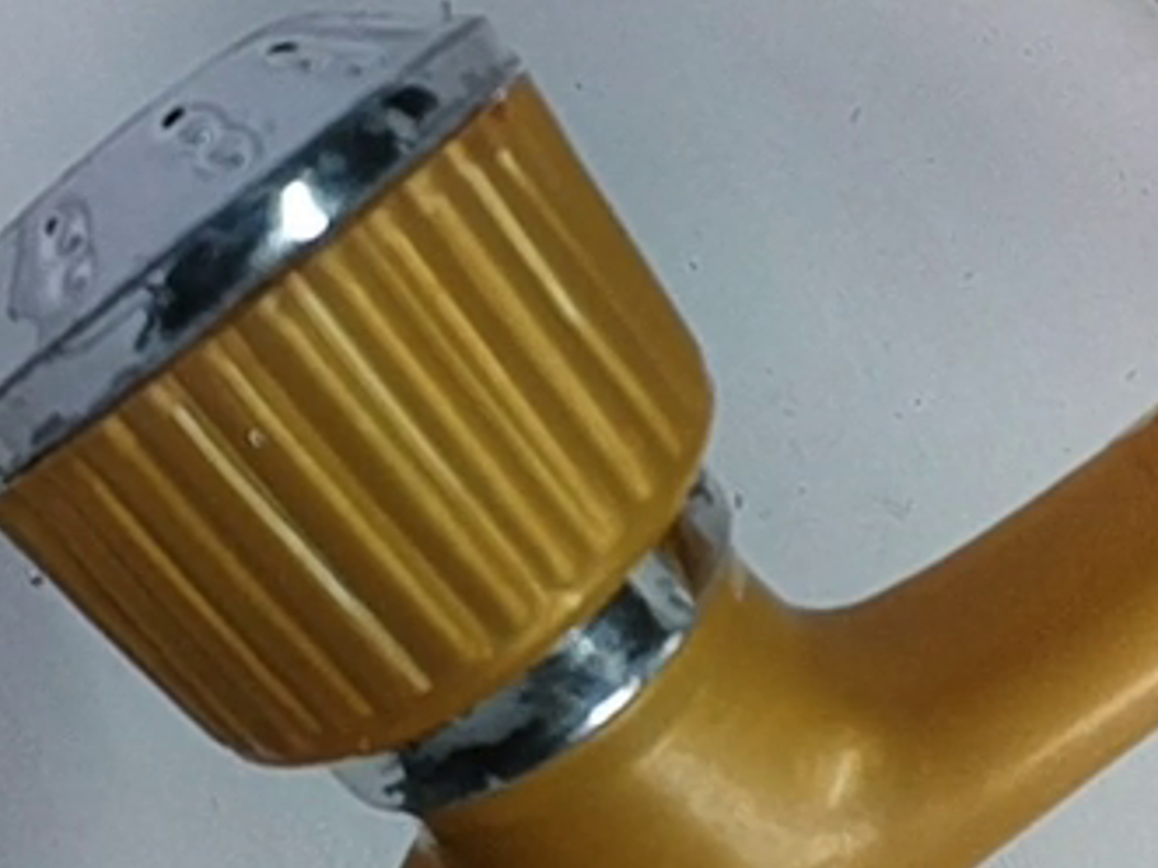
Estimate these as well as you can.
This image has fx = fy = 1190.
Operator: Give an estimate of the overall length of the ribbed knob.
Robot: Roughly 3.4cm.
Operator: Depth reading at the ribbed knob?
Robot: The depth is 5.4cm.
